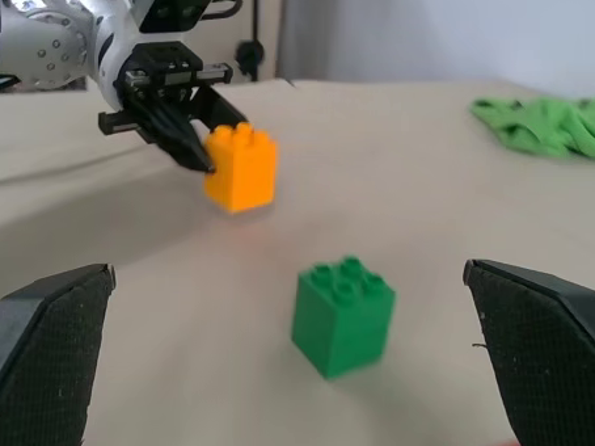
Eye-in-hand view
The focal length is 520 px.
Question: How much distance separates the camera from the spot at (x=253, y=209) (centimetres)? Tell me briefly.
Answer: The estimated depth of the spot at (x=253, y=209) from the camera is 37.9 centimetres.

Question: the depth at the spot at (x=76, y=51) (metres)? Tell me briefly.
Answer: The camera sees the spot at (x=76, y=51) at a depth of 0.344 metres.

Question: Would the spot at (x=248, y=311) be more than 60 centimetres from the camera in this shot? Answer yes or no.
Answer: no

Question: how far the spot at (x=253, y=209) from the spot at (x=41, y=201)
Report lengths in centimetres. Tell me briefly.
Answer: The real-world distance between the spot at (x=253, y=209) and the spot at (x=41, y=201) is approximately 15.3 centimetres.

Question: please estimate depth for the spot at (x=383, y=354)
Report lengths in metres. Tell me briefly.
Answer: The camera is separated from the spot at (x=383, y=354) by 0.246 metres.

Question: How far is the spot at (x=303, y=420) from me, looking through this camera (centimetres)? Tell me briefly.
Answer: In camera coordinates, the spot at (x=303, y=420) has a depth of 20.5 centimetres.

